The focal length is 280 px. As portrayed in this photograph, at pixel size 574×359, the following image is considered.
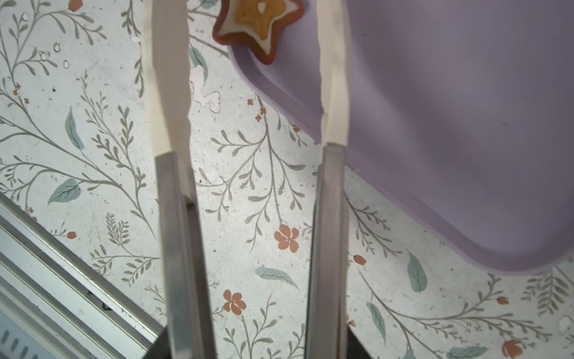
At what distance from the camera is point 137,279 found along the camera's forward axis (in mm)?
208

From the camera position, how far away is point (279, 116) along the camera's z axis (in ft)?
0.567

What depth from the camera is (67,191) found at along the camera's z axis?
196 mm

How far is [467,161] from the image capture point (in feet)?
0.559

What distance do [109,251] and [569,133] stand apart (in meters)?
0.300

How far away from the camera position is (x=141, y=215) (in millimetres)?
195

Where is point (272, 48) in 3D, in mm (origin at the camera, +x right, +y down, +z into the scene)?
(-8, -66, 148)

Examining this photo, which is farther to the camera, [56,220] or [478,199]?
[56,220]

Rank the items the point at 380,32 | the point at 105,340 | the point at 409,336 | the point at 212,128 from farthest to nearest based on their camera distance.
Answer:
the point at 105,340
the point at 409,336
the point at 212,128
the point at 380,32

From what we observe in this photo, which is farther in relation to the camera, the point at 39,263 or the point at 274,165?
the point at 39,263

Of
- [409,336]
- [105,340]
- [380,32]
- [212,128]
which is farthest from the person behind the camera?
[105,340]

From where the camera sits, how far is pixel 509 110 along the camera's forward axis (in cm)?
16.3

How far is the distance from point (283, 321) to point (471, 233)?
0.438 ft

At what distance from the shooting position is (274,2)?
14.0 cm

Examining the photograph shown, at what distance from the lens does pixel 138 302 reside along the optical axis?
0.213 meters

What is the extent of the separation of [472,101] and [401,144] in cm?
4.1

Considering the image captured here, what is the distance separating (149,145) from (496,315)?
9.78 inches

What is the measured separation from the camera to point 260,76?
162 millimetres

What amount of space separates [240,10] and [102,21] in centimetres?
10.3

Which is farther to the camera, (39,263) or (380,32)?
(39,263)

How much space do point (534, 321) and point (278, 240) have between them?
0.164m

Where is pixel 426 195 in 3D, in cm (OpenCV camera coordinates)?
(8.2, 0.9, 17.8)

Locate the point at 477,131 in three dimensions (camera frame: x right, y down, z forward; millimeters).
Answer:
(105, -25, 166)
